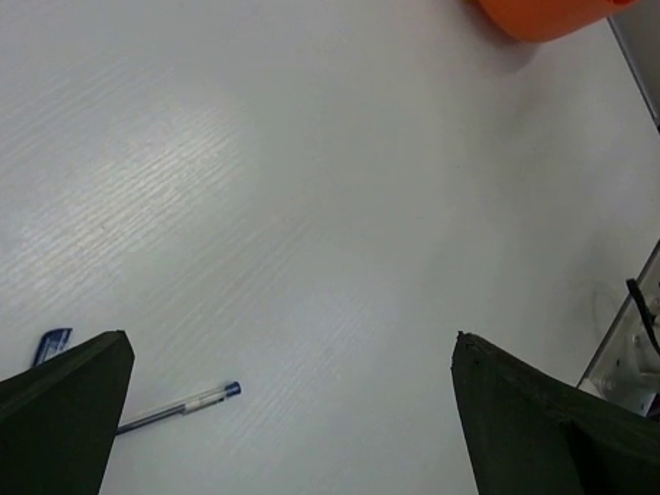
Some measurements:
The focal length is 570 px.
depth at the blue pen at pixel x=180, y=406	31 cm
measured depth of the point at x=260, y=325	35 cm
depth to the point at x=483, y=317	46 cm
shallower of the point at x=509, y=377 and the point at x=514, y=249	the point at x=509, y=377
